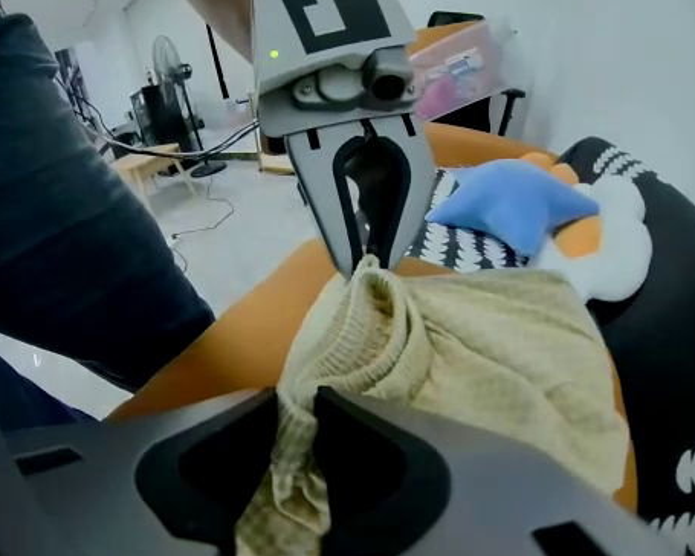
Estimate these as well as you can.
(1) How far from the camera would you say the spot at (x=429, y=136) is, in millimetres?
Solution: 752 millimetres.
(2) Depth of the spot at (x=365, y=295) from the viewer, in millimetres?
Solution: Roughly 136 millimetres from the viewpoint.
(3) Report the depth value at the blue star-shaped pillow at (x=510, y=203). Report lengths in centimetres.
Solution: 40.4 centimetres or so.
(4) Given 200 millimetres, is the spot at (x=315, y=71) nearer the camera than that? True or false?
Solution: true
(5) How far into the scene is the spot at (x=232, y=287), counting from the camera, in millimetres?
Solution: The spot at (x=232, y=287) sits about 912 millimetres away.
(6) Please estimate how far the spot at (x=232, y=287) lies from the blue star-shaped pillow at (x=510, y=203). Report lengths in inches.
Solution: Estimated: 38.4 inches.
